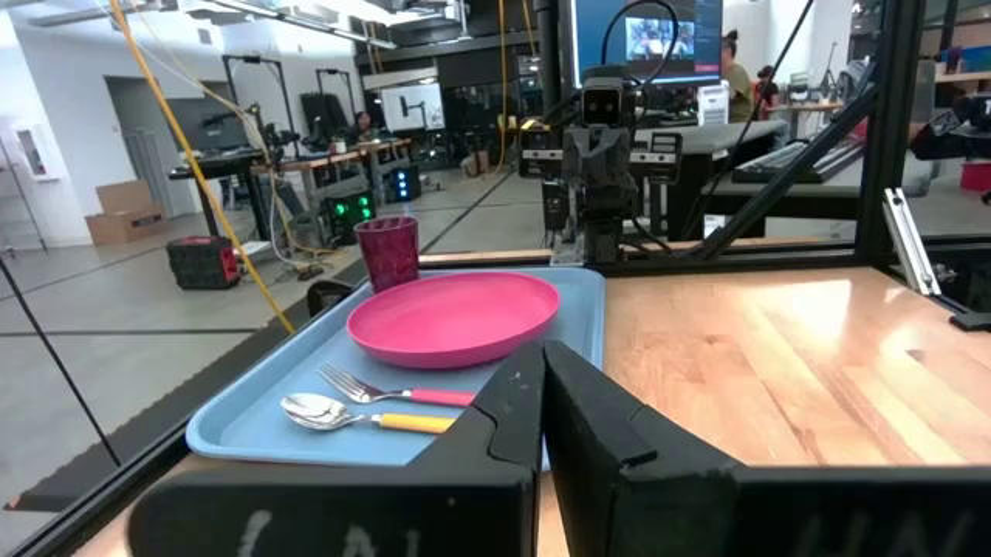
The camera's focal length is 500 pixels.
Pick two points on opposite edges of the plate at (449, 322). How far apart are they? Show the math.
Physical size ≈ 23.7 cm
Edge pixels: (352, 337), (558, 304)
Apparent size = √((558 - 352)² + (337 - 304)²) = 209 px
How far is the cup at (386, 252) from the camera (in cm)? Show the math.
Physical size ≈ 7.5 cm
Edge pixels: (365, 259), (416, 243)
Apparent size = √((416 - 365)² + (259 - 243)²) = 53 px
Distance = focal length × physical size / apparent size = 500 × 7.5 / 53 = 70.8 cm
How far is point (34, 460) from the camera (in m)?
1.972
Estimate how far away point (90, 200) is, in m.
5.493
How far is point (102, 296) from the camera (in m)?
4.113
